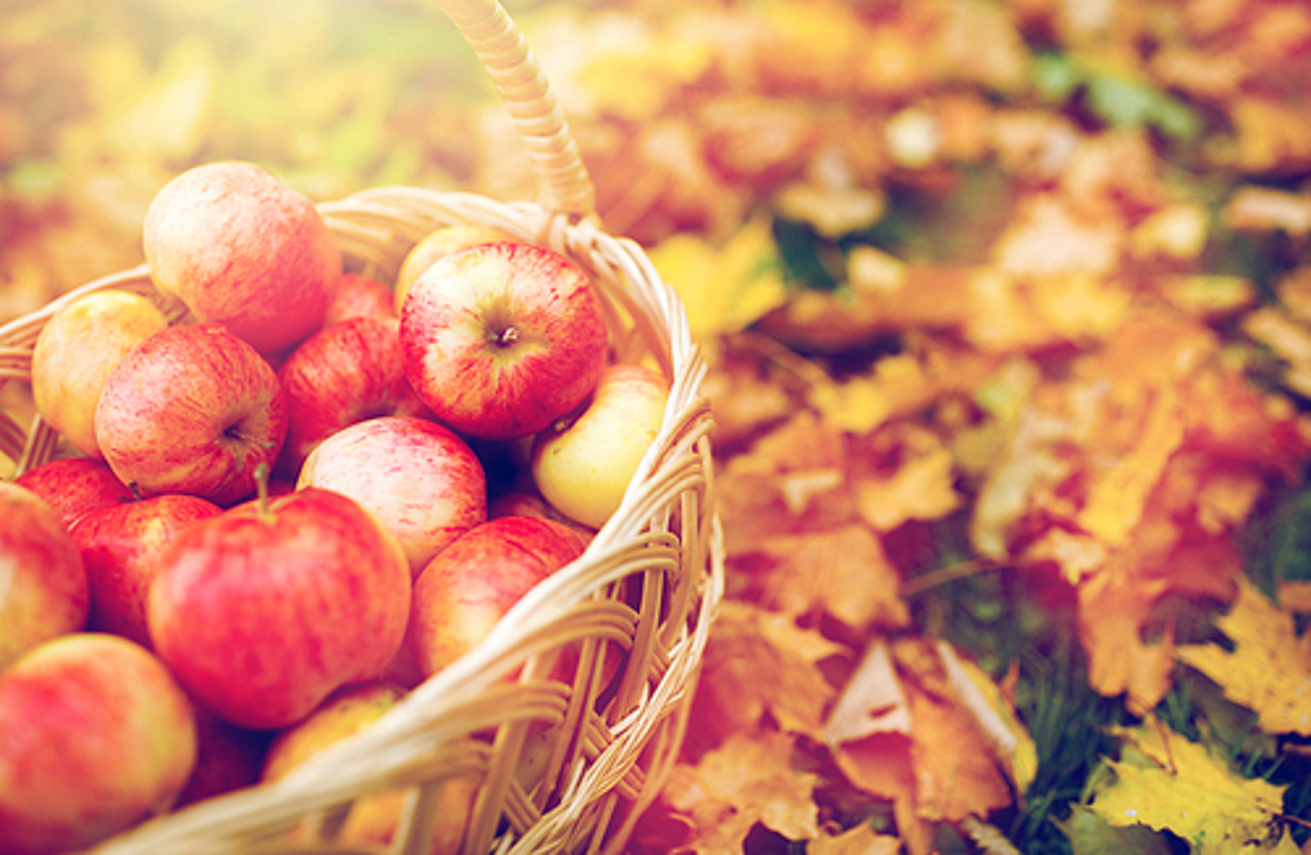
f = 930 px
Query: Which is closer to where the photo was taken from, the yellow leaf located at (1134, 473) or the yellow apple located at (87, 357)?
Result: The yellow apple.
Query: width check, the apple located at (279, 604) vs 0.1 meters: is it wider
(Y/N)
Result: N.
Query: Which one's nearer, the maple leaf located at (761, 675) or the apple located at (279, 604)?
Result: The apple.
